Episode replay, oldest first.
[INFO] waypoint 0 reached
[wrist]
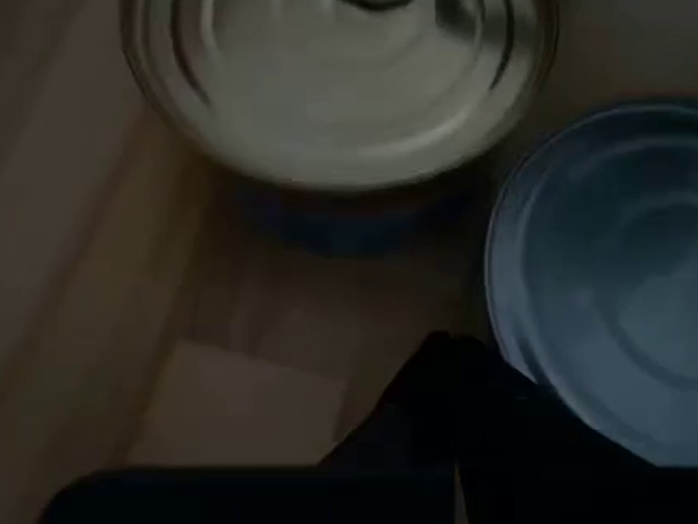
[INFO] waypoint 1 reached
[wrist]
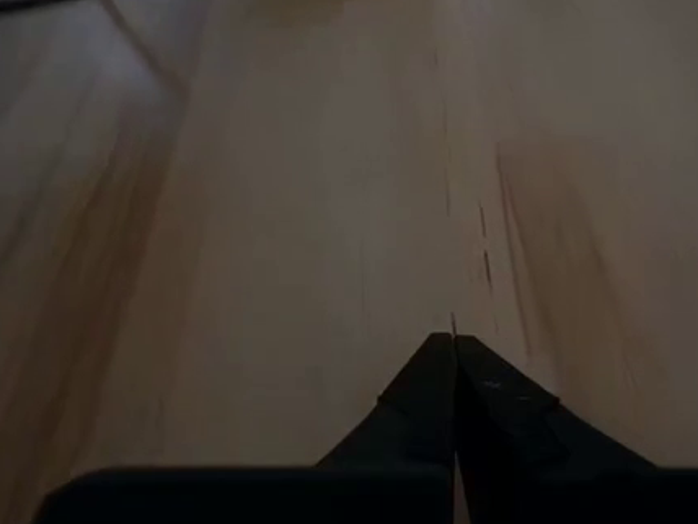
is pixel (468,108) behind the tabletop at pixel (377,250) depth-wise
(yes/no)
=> yes
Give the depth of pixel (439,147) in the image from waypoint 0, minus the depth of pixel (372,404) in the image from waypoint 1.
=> -2.1 cm
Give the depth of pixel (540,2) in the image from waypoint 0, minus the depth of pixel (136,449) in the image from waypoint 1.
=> -2.2 cm
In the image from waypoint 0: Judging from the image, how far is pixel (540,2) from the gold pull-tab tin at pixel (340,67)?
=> 4.5 cm
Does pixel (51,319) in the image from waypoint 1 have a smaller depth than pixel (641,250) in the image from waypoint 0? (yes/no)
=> no
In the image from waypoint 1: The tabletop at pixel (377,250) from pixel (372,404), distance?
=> 4.4 cm
